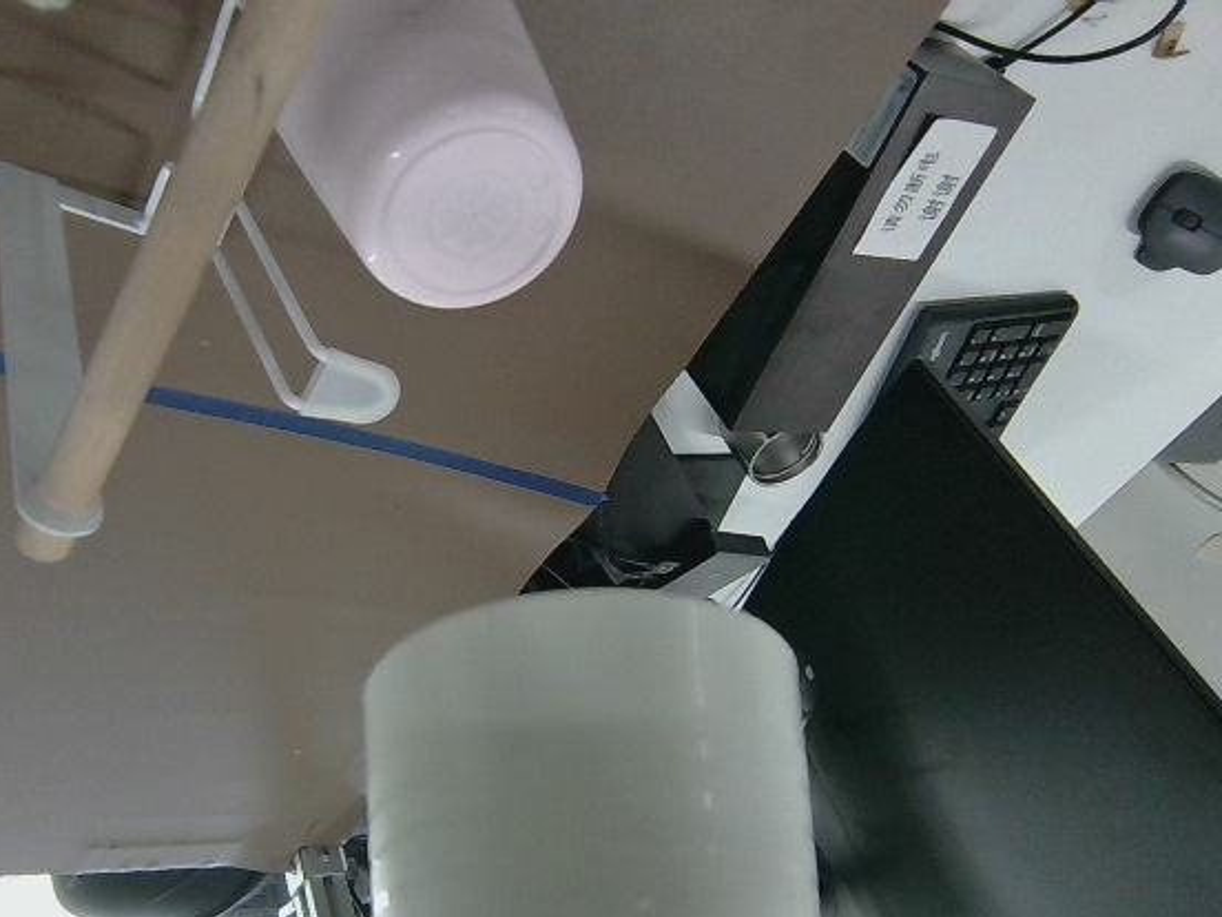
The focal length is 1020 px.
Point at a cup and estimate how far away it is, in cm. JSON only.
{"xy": [589, 776], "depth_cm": 11.6}
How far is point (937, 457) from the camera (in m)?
0.52
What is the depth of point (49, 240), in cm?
32.8
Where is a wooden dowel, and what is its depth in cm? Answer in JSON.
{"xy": [275, 34], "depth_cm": 18.2}
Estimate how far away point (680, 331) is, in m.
0.51
